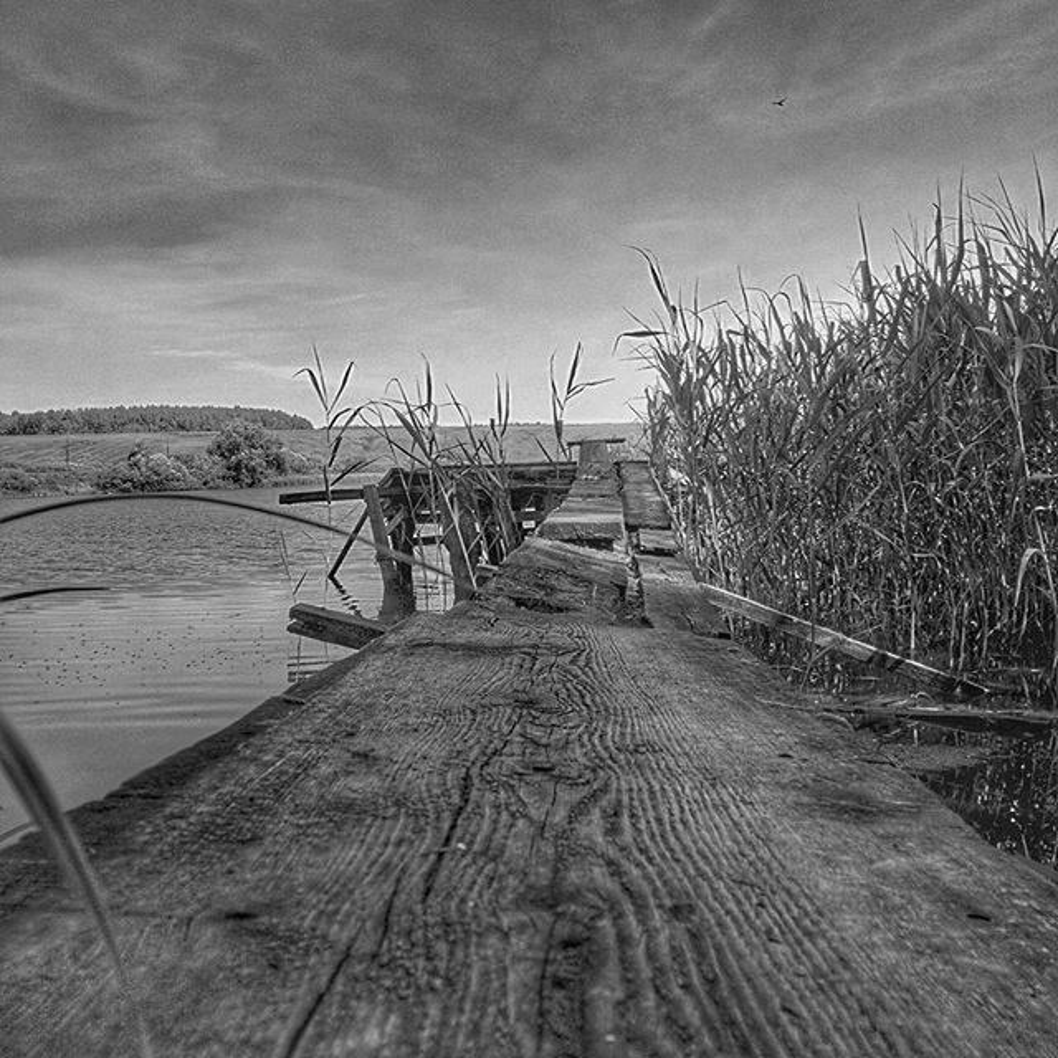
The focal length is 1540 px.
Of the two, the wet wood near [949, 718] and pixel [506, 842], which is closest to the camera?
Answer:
Closer: pixel [506, 842]
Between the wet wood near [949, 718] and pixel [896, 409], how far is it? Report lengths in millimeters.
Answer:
approx 1070 mm
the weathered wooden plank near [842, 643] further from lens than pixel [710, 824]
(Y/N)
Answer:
Y
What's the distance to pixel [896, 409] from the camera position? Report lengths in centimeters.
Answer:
Roughly 498.5 cm from the viewpoint.
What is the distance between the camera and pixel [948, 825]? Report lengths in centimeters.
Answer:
About 296.9 cm from the camera.
